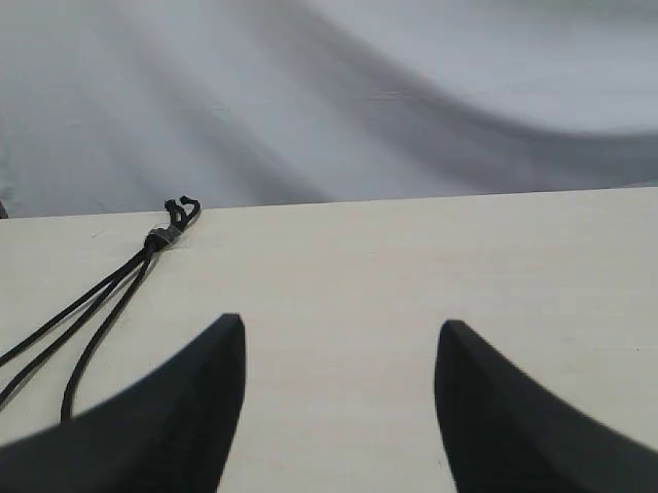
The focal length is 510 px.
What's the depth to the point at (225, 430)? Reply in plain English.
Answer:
Estimated at 10.4 cm.
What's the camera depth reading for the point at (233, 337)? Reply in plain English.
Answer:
Roughly 10.5 cm from the viewpoint.
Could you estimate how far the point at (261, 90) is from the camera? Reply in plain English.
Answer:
That's 87.4 cm.
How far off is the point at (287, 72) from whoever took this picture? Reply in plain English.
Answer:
85.5 cm or so.
